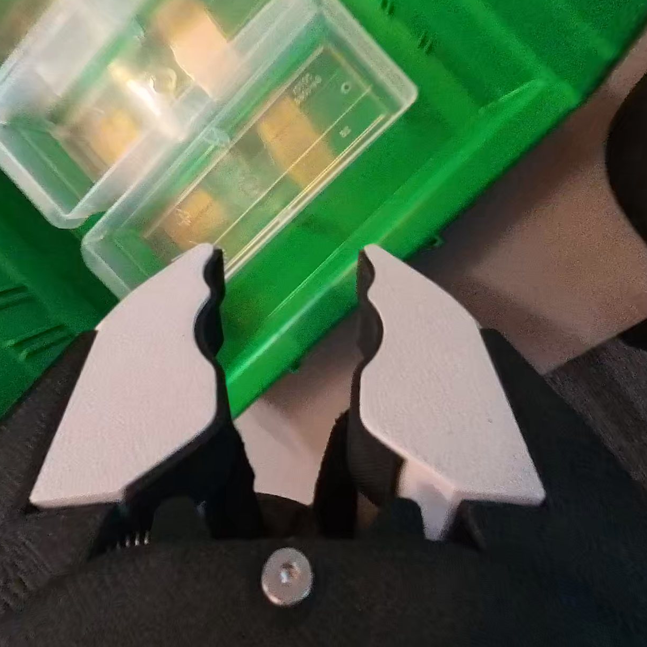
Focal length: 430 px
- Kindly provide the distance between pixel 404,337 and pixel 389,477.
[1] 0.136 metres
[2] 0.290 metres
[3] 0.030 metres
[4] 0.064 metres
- 3
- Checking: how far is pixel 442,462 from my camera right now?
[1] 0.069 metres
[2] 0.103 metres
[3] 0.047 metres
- 1
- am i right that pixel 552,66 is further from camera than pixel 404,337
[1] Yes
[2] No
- 1
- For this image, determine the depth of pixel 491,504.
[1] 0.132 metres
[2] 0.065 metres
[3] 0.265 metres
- 2
